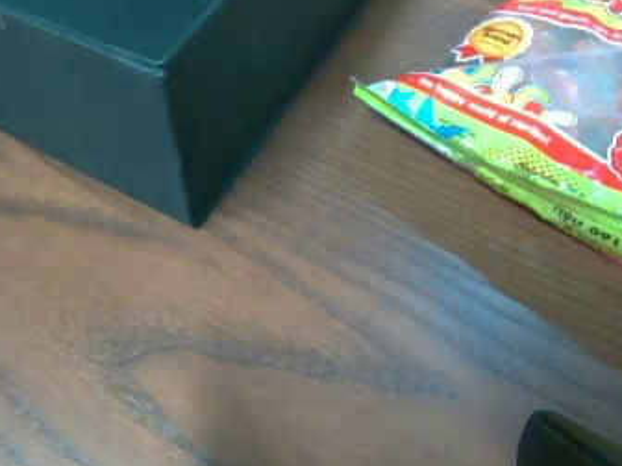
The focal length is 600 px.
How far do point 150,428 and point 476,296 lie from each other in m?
0.117

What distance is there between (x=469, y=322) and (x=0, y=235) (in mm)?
173

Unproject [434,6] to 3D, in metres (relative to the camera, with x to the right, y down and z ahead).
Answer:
(0.056, -0.106, 0.295)

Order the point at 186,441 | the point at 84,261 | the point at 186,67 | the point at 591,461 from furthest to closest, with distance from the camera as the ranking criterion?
the point at 84,261 → the point at 186,441 → the point at 186,67 → the point at 591,461

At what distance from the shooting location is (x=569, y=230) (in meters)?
0.221

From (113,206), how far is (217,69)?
0.079 m

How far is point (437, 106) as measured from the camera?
0.231 metres

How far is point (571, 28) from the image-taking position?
0.259 meters

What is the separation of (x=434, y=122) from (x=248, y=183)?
72mm

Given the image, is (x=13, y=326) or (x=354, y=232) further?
(x=354, y=232)

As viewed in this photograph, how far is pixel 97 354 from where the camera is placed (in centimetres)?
19.4

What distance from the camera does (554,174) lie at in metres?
0.215

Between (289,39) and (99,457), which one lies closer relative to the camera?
(99,457)

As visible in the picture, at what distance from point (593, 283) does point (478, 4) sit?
0.147 meters

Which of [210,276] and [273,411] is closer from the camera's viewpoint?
[273,411]

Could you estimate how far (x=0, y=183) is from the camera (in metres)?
0.228

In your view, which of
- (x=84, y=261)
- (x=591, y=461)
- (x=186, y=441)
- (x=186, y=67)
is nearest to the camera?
(x=591, y=461)

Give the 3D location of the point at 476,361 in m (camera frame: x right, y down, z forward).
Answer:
(0.052, 0.042, 0.203)

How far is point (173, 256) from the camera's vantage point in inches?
8.52

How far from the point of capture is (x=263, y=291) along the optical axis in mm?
211

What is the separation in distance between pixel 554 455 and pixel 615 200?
140 millimetres

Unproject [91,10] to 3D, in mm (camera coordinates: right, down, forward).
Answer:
(-107, -110, 283)

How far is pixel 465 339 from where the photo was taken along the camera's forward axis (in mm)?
207
